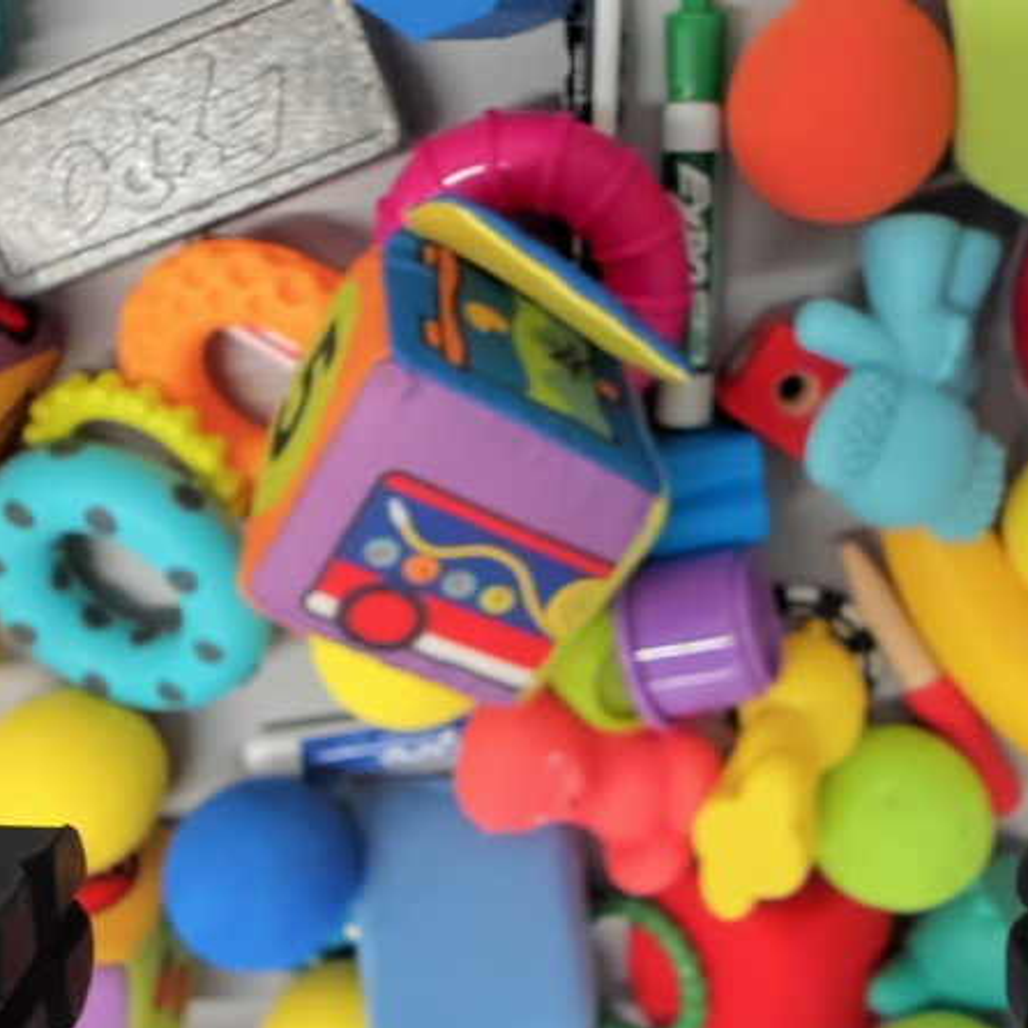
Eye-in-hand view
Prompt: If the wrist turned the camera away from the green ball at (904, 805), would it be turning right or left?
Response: left

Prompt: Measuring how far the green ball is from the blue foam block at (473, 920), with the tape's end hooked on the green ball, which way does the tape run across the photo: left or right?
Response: left

